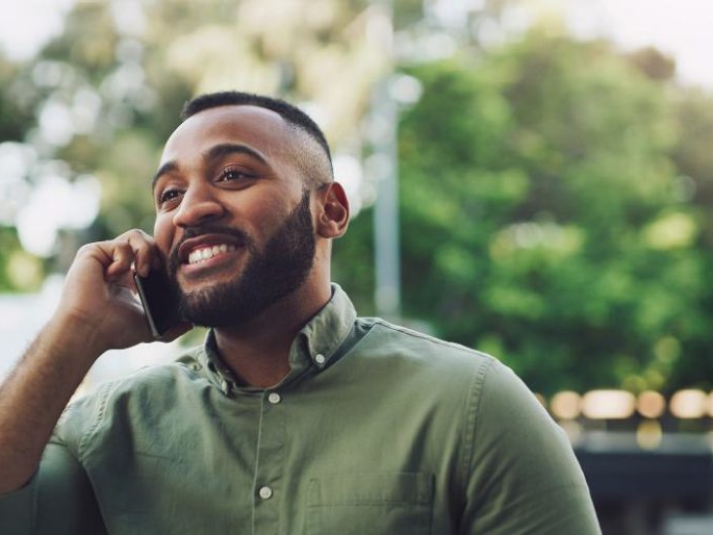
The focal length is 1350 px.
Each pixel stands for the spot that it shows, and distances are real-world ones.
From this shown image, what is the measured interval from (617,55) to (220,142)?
26391 mm

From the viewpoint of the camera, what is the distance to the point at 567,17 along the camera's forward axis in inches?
1031

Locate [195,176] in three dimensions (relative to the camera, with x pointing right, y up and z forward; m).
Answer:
(-0.29, 0.17, 2.46)

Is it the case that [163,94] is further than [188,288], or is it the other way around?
[163,94]

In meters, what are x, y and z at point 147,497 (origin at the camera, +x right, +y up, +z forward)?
(-0.36, -0.40, 2.34)

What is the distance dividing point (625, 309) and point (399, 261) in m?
4.26

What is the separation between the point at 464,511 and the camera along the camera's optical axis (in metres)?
2.19

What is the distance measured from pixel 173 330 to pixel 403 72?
20476mm

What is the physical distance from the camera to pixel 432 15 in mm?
24174

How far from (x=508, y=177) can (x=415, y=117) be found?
74.5 inches

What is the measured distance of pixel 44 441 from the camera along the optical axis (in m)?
2.28

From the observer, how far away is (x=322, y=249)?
2576 millimetres

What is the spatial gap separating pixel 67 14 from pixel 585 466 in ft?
55.4

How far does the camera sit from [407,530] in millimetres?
2152

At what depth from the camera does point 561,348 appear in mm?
24186

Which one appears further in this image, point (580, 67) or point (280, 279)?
point (580, 67)

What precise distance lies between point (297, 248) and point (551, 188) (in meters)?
23.3

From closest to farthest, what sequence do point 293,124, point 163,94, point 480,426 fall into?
point 480,426 < point 293,124 < point 163,94

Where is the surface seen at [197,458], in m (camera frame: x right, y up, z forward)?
(-0.28, -0.33, 2.34)

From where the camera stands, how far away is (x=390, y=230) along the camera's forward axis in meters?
21.9

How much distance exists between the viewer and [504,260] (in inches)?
930

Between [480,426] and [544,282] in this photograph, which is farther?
[544,282]

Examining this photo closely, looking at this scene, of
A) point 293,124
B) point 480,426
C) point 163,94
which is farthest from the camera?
point 163,94
